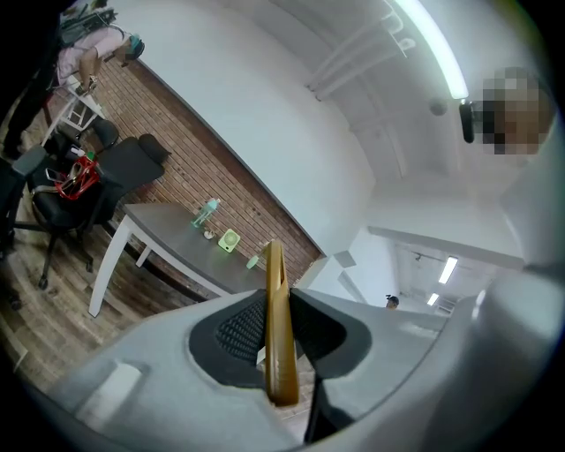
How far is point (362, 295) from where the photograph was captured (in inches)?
97.48

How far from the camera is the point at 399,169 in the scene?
5.469ft

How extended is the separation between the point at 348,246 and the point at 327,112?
6.066 ft

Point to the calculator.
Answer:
(278, 332)

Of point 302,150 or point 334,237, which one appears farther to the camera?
point 334,237

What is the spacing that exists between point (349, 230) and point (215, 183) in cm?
179.4

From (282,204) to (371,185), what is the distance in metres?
1.794

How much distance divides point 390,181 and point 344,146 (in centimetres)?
115.3

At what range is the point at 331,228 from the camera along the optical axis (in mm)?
1717

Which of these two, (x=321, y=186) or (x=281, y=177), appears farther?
(x=321, y=186)

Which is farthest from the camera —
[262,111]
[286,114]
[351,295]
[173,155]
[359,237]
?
[351,295]

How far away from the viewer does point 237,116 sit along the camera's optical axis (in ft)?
3.310

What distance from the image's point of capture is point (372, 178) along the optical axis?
2.055m

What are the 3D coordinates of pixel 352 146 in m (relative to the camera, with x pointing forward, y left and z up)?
(1.729, -1.091, 1.207)

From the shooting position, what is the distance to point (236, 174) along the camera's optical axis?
1229mm

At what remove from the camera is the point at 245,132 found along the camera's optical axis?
3.524 feet

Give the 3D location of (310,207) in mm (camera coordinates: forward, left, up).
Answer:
(1516, -334, 194)

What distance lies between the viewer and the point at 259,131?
1123mm
